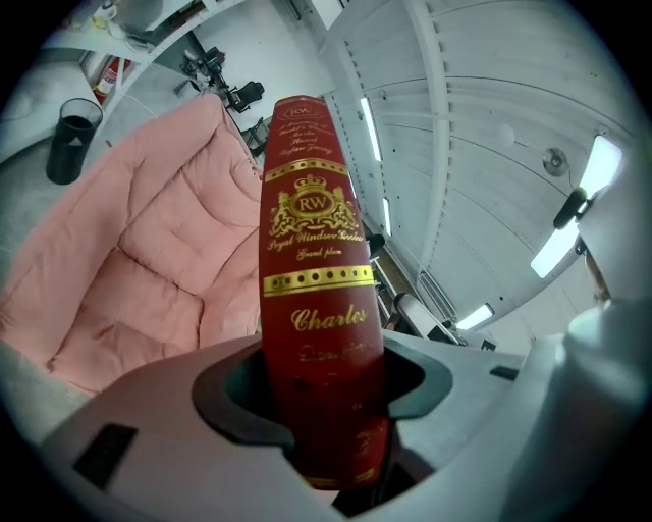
Camera-to-spot at pixel (253, 262) range? Answer in a sentence.

The camera is separated from the spot at pixel (253, 262) by 0.55 m.

Estimate the distance between the camera and the spot at pixel (462, 280). Answer in a sentence.

The camera is separated from the spot at pixel (462, 280) by 2.40 m.

Which is the more faraway one, the spot at pixel (408, 190) or the spot at pixel (245, 329)? Answer in a sentence.

Of the two, the spot at pixel (408, 190) and the spot at pixel (245, 329), the farther is the spot at pixel (408, 190).

What is the Euclidean distance between the spot at pixel (408, 190) and the spot at pixel (245, 329)? Answer in a sentence.

distance from the spot at pixel (408, 190) to the spot at pixel (245, 329) is roughly 3.69 m

Compute the depth of the spot at pixel (391, 129) in camera coordinates. Answer in a sentence.

The spot at pixel (391, 129) sits 2.27 m from the camera.

